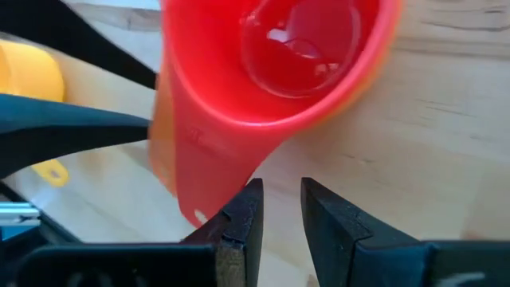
Prompt: If the picture were rotated 90 degrees to the left, would the yellow cup located at (30,75) sit above or below the red cup located at (272,62)?
Response: below

Prompt: Was the camera aimed too far left to have the yellow cup located at (30,75) centred?
Response: no

Prompt: A robot must reject the incorrect claim about distance to the camera. Which does it reject: the yellow cup located at (30,75) is nearer or the red cup located at (272,62) is nearer?
Response: the yellow cup is nearer

